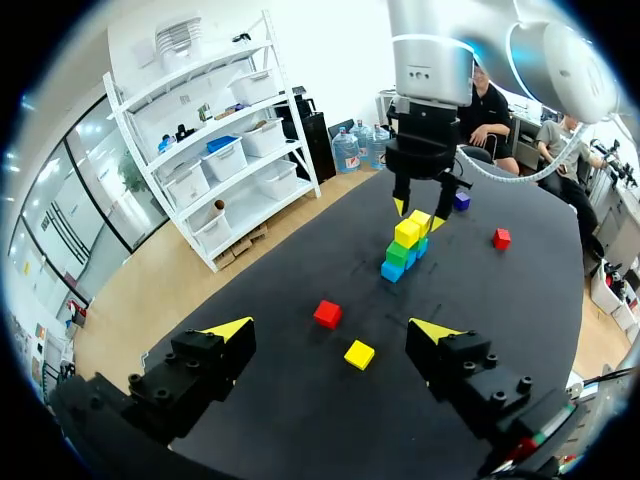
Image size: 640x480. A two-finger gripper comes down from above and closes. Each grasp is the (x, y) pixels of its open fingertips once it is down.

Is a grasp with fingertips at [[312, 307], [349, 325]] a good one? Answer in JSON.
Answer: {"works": true}

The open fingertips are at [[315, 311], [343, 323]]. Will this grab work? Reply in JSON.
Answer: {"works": true}

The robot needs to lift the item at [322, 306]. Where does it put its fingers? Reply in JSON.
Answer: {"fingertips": [[324, 294], [336, 340]]}

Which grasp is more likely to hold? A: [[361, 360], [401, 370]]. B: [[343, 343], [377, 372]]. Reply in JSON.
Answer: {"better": "B", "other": "finger_hits_object"}

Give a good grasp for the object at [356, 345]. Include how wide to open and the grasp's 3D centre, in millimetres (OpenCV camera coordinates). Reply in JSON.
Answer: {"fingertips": [[345, 349], [376, 366]], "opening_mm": 53, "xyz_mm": [44, 162, 268]}

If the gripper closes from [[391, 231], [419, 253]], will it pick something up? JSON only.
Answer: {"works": true}

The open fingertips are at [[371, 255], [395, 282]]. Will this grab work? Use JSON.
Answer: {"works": false, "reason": "slips"}

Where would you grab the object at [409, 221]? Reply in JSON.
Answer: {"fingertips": [[390, 228], [433, 246]]}

